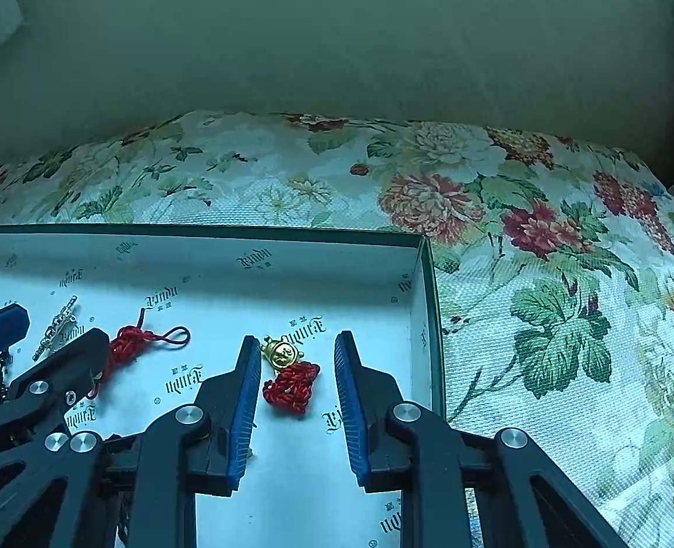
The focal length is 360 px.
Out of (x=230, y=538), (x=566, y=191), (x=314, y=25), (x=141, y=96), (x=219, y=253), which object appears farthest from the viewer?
(x=141, y=96)

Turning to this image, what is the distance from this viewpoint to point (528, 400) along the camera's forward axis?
0.141 m

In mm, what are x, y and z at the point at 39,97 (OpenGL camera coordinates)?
(-361, 217, -284)

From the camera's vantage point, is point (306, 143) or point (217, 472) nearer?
point (217, 472)

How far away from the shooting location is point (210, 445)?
0.227 ft

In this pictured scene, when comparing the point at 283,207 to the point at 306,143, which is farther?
the point at 306,143

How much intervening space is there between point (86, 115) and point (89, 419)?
1.207 feet

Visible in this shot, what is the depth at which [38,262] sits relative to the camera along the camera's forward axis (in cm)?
17.9

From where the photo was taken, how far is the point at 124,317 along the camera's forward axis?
0.163 m

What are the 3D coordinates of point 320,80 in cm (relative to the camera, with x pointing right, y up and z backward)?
(-1.3, 20.2, -33.5)

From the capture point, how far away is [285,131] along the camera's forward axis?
27.1 centimetres

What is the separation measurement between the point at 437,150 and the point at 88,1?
0.385m

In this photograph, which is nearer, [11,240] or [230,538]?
[230,538]

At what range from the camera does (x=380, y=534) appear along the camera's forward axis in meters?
0.109

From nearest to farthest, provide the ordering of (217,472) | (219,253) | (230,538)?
(217,472), (230,538), (219,253)

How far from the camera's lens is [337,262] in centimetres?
16.2

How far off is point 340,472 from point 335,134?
244mm

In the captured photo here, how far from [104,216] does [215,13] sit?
0.226m

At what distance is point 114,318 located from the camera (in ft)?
0.533

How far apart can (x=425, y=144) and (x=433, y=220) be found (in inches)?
3.50

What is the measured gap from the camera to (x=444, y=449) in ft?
0.218

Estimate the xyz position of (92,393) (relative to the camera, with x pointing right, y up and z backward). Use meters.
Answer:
(-0.117, -0.061, -0.137)

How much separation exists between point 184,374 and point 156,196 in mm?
136
